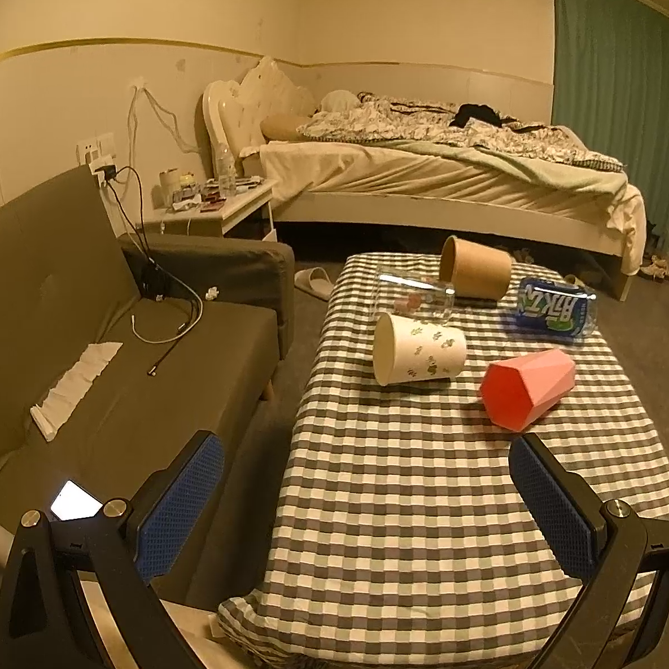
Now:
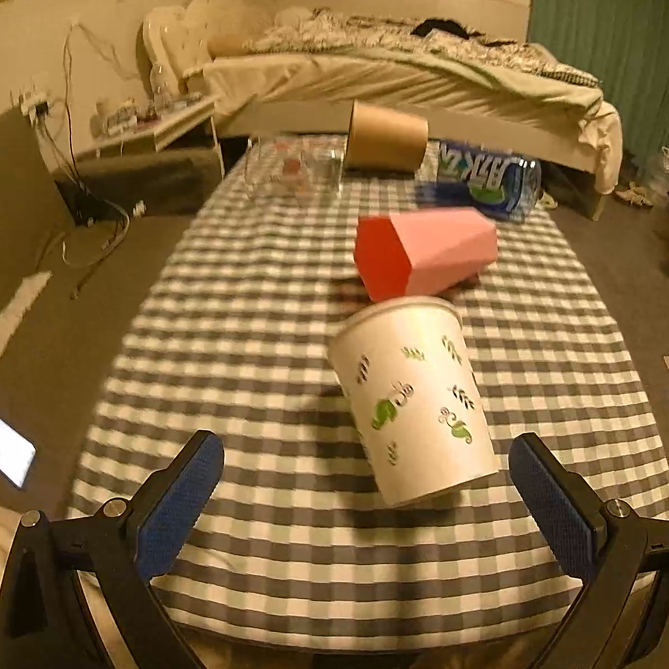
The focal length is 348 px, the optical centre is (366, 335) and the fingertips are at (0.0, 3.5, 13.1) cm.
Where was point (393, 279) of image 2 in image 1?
[516, 412]
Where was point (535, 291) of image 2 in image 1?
[597, 406]
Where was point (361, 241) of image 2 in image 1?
[489, 382]
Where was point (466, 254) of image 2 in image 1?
[561, 388]
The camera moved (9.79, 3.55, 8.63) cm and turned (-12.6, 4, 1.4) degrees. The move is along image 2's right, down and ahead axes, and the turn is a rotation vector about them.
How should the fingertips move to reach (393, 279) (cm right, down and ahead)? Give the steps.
Match in image 1: (516, 412)
Lens distortion: too large to triangulate
Depth by eye ≈ 21.7 cm
Right of the camera ≈ 1.8 cm
Down from the camera ≈ -3.6 cm
Offset = (right, down, depth) − fingertips = (1.8, -3.6, 21.7) − (0.0, 3.5, 13.1) = (1.8, -7.1, 8.6) cm
Between the fingers? no
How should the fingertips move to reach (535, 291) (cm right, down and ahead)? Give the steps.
Match in image 1: (597, 406)
Lens distortion: too large to triangulate
Depth by eye ≈ 26.4 cm
Right of the camera ≈ 14.1 cm
Down from the camera ≈ -3.7 cm
Offset = (right, down, depth) − fingertips = (14.1, -3.7, 26.4) − (0.0, 3.5, 13.1) = (14.1, -7.2, 13.3) cm
Between the fingers? no
